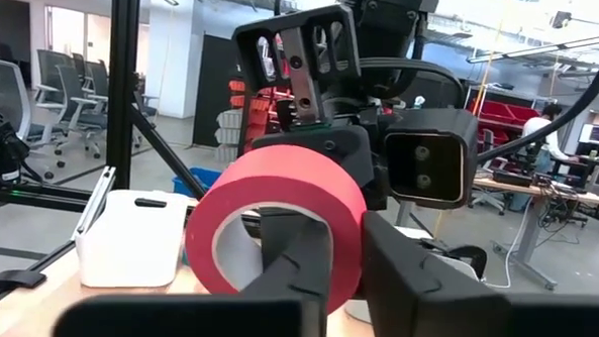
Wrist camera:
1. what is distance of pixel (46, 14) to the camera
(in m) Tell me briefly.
Pixel (46, 14) sits 4.48 meters from the camera.
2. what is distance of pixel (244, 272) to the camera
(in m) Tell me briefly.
Pixel (244, 272) sits 0.12 meters from the camera.
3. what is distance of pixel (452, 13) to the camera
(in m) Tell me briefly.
Pixel (452, 13) sits 4.65 meters from the camera.
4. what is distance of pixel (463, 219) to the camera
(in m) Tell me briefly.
Pixel (463, 219) sits 3.93 meters from the camera.
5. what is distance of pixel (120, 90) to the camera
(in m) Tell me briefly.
Pixel (120, 90) sits 0.62 meters from the camera.
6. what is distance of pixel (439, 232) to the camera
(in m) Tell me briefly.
Pixel (439, 232) sits 3.35 meters from the camera.
